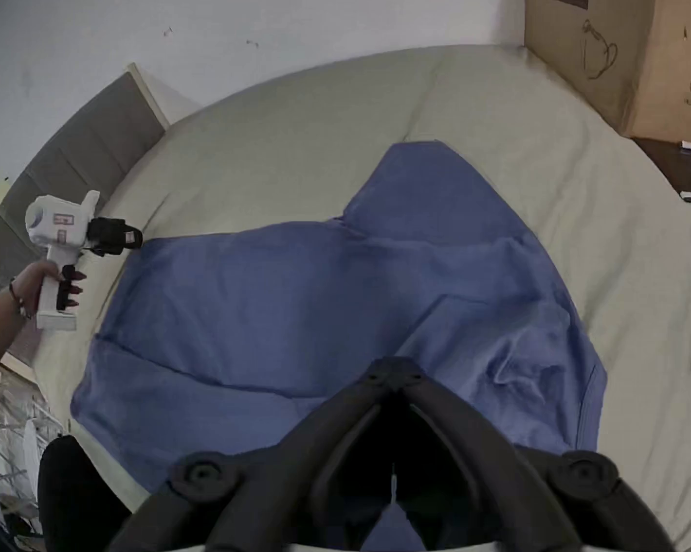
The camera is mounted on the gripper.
Operator: How much larger is the depth of point (x=433, y=222) than that of point (x=477, y=289) in cm?
Robot: approximately 5.1 cm
Operator: Tell me how far into the scene point (x=368, y=20) sits, measured from the camera. Report lengths in cm.
Robot: approximately 61.3 cm
Operator: Quick one: depth of point (x=364, y=28) in cm?
Robot: approximately 64.0 cm
Operator: Give me the range from the camera to point (x=261, y=198). Report lengths in cm.
Robot: approximately 39.7 cm
Operator: Depth of point (x=266, y=108) from the viewer in cm?
Robot: approximately 63.7 cm
